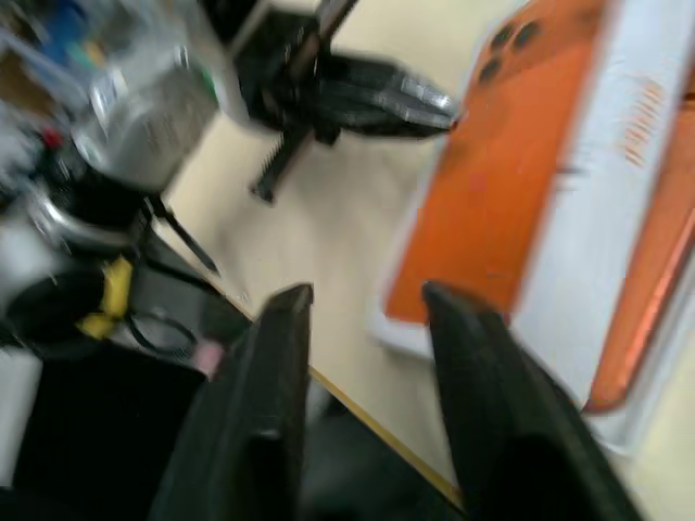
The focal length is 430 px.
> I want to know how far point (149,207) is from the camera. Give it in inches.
The depth of point (149,207) is 10.6 inches.
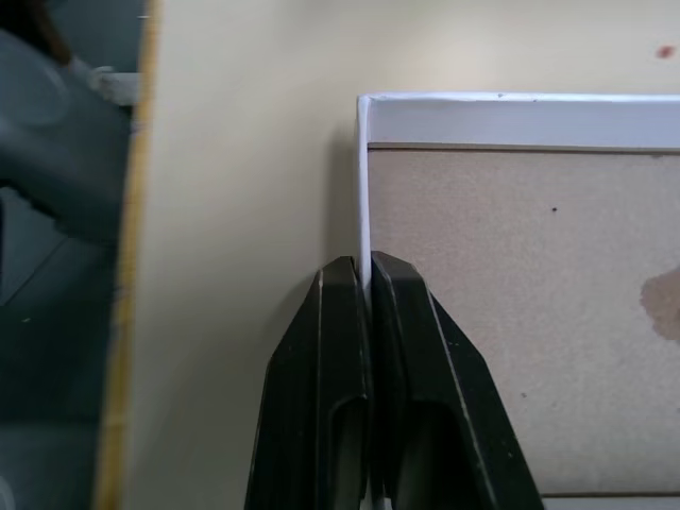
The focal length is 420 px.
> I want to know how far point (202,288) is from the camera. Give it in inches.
The depth of point (202,288) is 4.3 inches.
